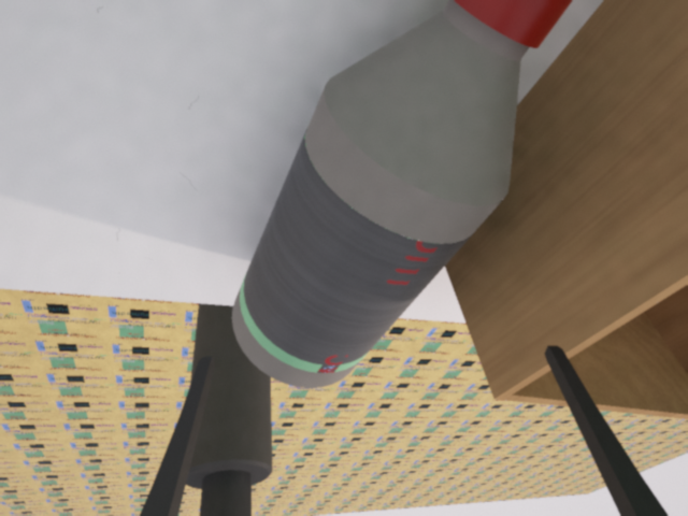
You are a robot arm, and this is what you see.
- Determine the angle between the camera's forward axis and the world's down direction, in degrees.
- Approx. 49°
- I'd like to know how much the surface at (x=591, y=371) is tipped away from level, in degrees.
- Approx. 90°
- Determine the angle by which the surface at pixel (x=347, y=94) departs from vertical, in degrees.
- Approx. 7°
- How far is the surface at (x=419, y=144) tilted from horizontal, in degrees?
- Approx. 42°
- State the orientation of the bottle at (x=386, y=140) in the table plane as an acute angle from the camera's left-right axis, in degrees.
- Approx. 66°
